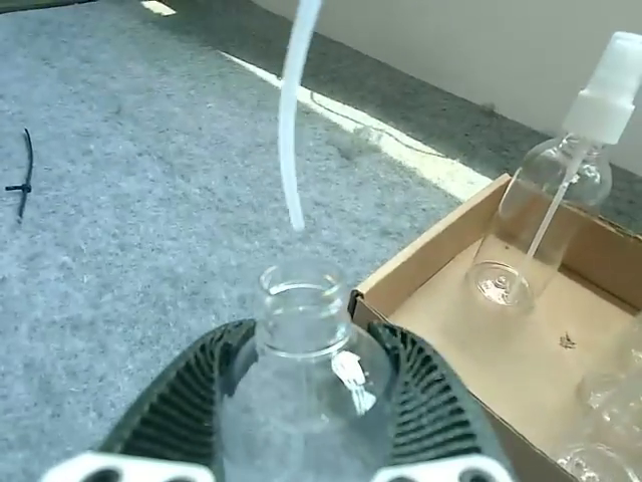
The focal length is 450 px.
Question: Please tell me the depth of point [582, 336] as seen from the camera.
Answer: ~24.7 cm

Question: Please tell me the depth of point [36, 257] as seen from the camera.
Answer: ~25.0 cm

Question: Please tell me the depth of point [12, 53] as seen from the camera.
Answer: ~43.1 cm

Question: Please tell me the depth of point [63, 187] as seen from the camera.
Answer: ~29.6 cm

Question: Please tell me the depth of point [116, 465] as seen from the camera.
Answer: ~7.0 cm

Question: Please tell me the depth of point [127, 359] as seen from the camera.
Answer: ~21.1 cm

